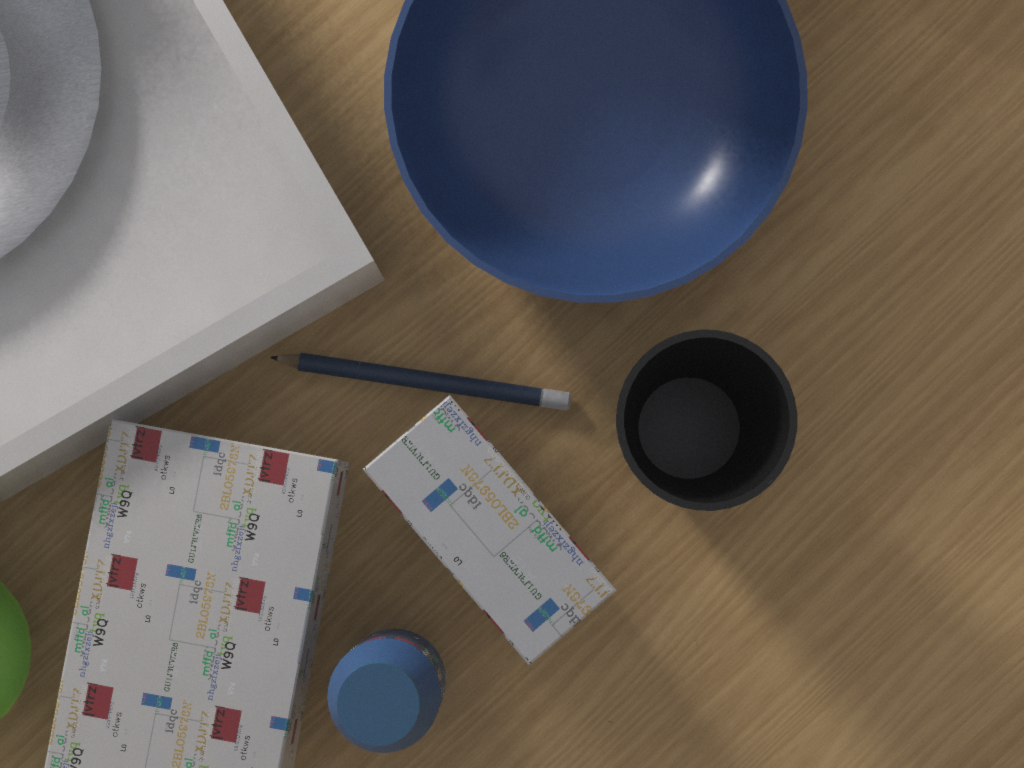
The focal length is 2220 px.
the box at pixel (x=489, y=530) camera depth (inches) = 29.7
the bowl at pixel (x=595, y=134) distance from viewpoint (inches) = 36.7
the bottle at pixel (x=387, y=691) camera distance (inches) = 31.9
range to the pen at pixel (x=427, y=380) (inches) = 36.3
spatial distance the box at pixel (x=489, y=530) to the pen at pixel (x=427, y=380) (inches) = 7.0
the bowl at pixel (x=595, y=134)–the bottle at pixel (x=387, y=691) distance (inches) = 10.3
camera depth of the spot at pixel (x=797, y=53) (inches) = 34.9
